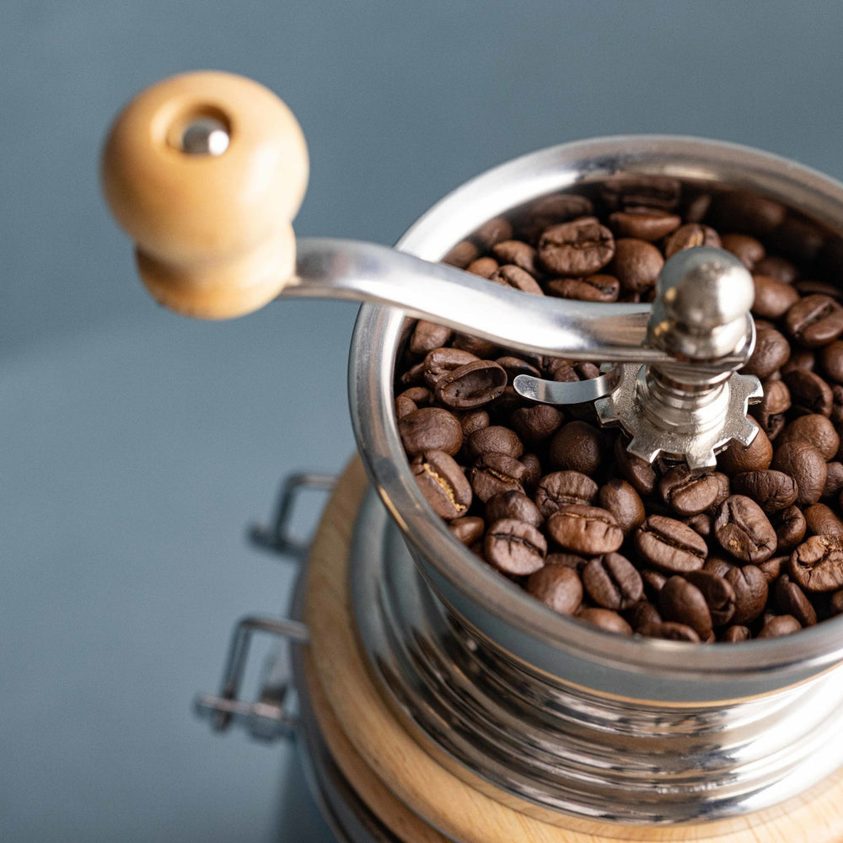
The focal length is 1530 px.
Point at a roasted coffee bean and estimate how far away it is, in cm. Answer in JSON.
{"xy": [585, 529], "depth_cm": 22.0}
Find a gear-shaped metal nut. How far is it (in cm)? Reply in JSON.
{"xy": [680, 417], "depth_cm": 22.6}
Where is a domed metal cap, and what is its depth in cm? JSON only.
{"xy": [701, 304], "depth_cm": 20.1}
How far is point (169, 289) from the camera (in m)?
0.185
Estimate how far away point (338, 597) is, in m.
0.275
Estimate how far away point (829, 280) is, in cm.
25.3
